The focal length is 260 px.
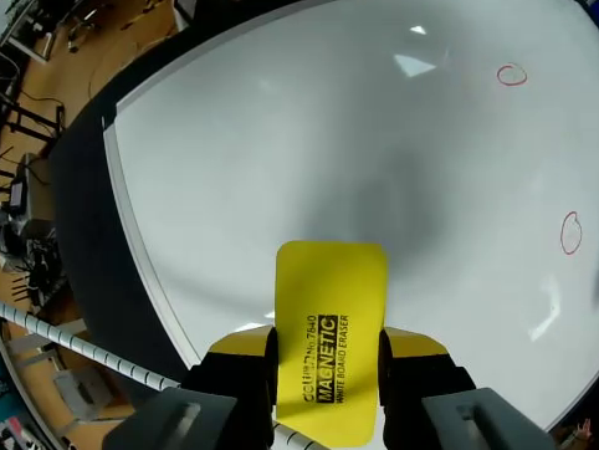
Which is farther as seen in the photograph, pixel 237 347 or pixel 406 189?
pixel 406 189

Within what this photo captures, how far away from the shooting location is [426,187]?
16.9 centimetres

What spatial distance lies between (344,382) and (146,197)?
197 mm

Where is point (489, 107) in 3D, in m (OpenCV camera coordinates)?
(0.159, -0.101, 0.164)

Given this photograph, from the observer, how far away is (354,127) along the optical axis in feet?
0.576

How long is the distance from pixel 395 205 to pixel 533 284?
15.1 cm

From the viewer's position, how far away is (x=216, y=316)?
0.182 metres

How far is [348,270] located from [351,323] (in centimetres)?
2.1

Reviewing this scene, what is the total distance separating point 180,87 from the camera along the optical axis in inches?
7.61

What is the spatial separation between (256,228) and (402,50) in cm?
18.9

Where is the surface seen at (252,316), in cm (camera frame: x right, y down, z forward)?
(-3.4, 6.5, 17.9)

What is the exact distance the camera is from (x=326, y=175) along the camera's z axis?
0.579 feet

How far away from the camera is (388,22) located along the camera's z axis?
0.577ft

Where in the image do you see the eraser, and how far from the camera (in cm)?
(331, 325), 9.7 cm

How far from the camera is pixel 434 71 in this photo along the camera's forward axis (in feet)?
0.559

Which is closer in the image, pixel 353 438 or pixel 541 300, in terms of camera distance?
pixel 353 438

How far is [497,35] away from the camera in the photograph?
0.163m

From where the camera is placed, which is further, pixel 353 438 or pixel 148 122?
pixel 148 122
